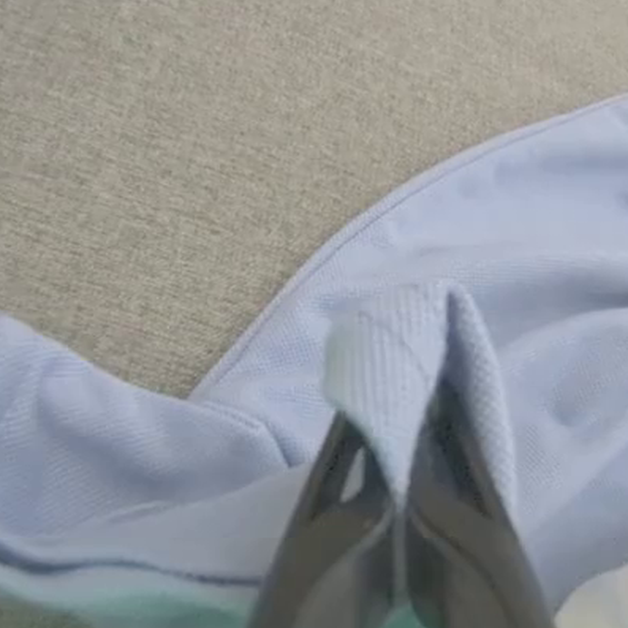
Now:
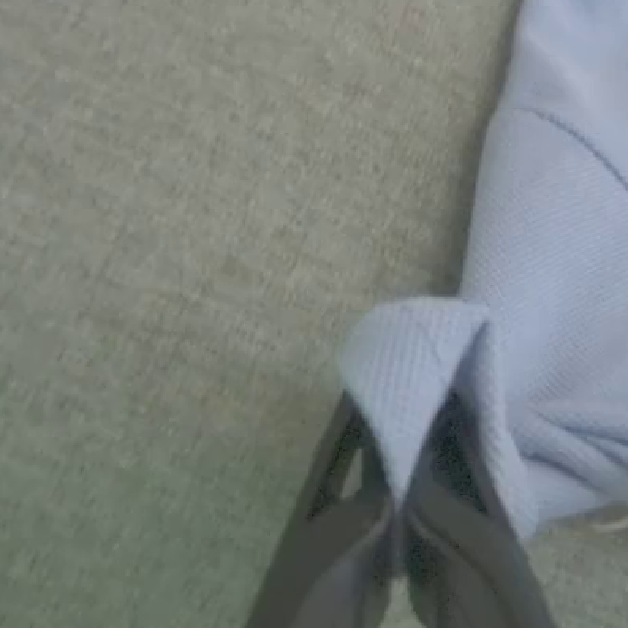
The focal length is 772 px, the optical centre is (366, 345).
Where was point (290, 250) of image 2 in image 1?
out of view
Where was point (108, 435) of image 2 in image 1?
out of view
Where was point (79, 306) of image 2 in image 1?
out of view
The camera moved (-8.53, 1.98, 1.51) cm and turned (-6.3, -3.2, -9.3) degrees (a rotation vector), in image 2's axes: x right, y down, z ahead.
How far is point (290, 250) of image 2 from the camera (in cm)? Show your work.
Same point in image 1: out of view, so can't triangulate
Depth: about 12.8 cm
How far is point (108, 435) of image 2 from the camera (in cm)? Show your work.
Same point in image 1: out of view, so can't triangulate
Depth: about 11.3 cm
